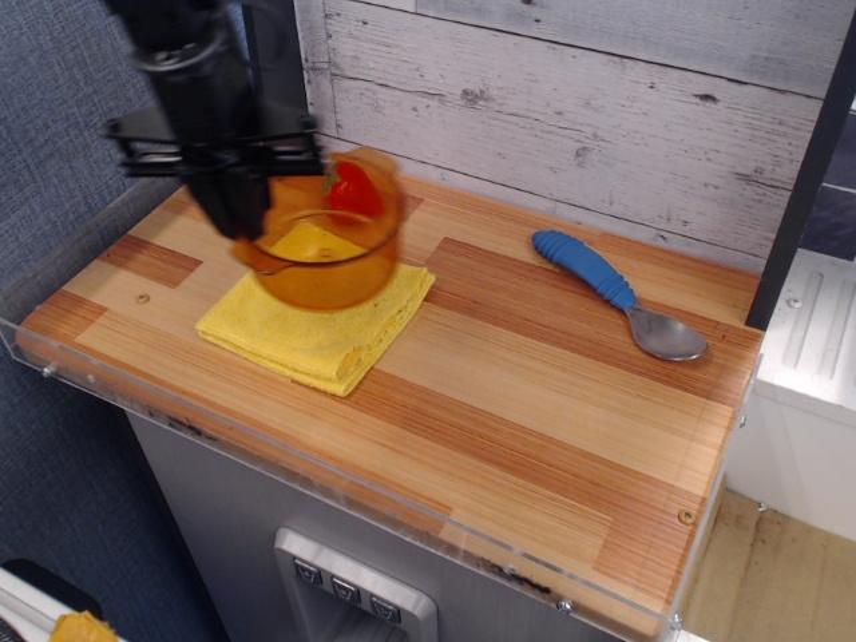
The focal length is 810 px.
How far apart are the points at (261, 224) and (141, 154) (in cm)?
6.7
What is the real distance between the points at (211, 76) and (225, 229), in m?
0.09
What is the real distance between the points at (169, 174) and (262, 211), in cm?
4.9
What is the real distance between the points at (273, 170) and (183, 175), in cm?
4.2
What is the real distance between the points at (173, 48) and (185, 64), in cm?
0.9
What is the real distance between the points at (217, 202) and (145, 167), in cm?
3.8
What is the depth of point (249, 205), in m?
0.40
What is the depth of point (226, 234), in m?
0.42
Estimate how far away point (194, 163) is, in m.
0.39
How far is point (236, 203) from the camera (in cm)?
43.1
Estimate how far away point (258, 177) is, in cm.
39.0
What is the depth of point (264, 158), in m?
0.39
